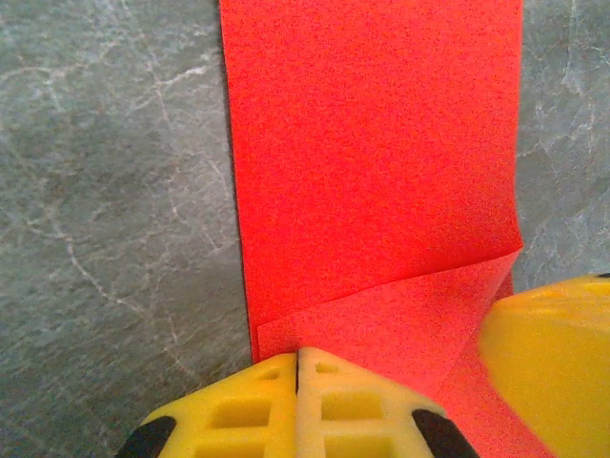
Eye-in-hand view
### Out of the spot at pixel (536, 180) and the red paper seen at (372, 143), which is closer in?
Pretty sure it's the red paper seen at (372, 143).

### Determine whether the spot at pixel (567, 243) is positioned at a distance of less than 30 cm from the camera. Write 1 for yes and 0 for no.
1

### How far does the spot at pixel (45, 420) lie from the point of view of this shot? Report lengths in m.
Its depth is about 0.069 m.

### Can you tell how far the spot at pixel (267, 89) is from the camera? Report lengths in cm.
8.0 cm or so.

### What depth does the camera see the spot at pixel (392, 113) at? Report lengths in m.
Depth: 0.096 m.

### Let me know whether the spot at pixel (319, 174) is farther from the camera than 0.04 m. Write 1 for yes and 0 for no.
1

